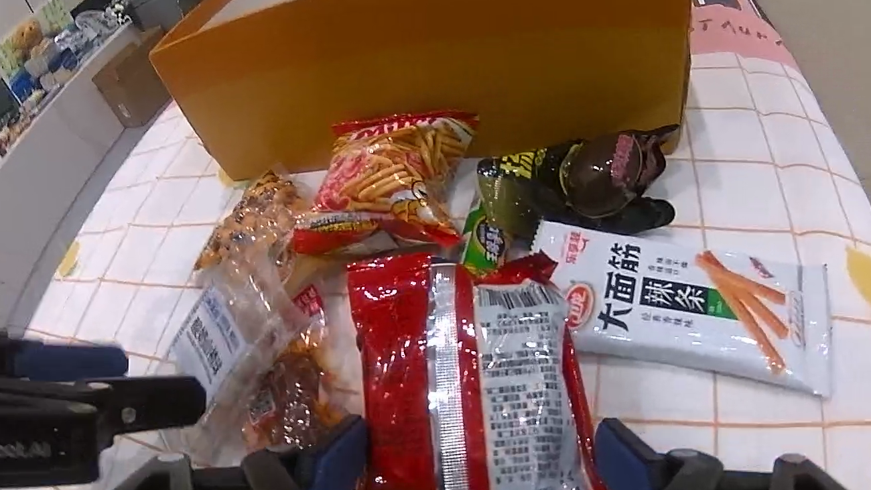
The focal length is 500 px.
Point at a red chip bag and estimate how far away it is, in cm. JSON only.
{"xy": [473, 386], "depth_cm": 13.2}
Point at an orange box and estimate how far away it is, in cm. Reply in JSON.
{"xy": [536, 7], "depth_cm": 18.9}
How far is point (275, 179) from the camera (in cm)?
26.7
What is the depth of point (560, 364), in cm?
13.7
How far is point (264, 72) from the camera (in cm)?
23.1
